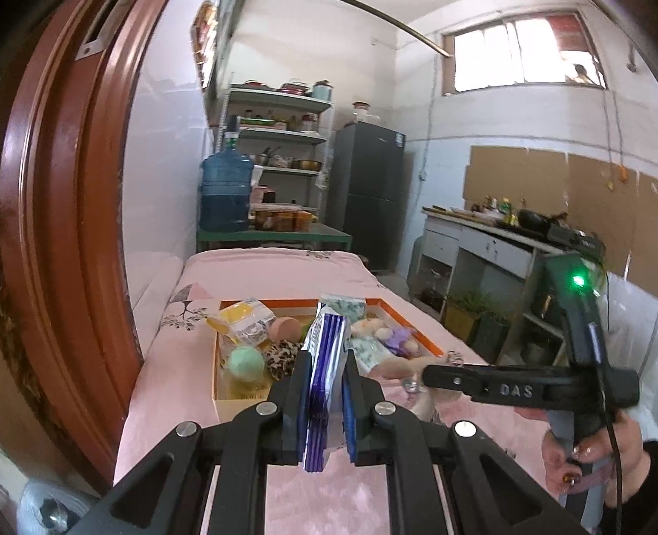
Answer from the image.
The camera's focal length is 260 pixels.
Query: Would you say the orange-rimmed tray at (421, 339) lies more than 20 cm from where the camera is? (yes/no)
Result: Yes
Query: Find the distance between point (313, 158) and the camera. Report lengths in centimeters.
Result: Estimated at 253.4 cm.
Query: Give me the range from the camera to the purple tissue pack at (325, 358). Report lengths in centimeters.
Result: Looks like 10.0 cm.
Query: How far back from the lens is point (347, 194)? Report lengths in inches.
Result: The camera is 90.3 in from point (347, 194).
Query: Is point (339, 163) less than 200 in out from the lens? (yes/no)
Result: Yes
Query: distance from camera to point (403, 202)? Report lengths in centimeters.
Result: Looks like 260.9 cm.
